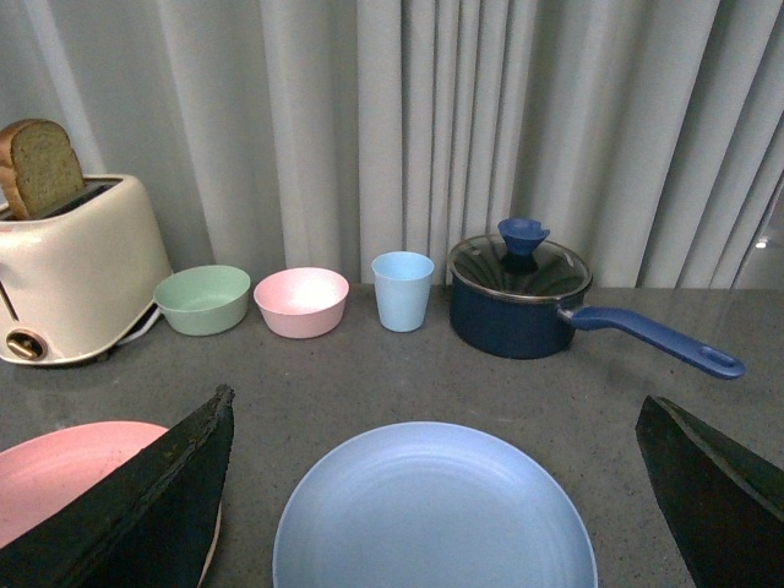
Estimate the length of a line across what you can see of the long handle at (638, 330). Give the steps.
Actual size ≈ 16.2 cm
Edge pixels: (573, 308), (744, 368)
Size in the image = √((744 − 573)² + (368 − 308)²) = 181 px
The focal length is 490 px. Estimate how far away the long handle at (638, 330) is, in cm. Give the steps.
Depth = focal length × actual size ÷ size in the image = 490 × 16.2 ÷ 181 = 43.9 cm
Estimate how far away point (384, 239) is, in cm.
67.5
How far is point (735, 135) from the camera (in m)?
0.603
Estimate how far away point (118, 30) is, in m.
0.567
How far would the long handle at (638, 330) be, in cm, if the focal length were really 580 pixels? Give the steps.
Depth = focal length × actual size ÷ size in the image = 580 × 16.2 ÷ 181 = 51.9 cm
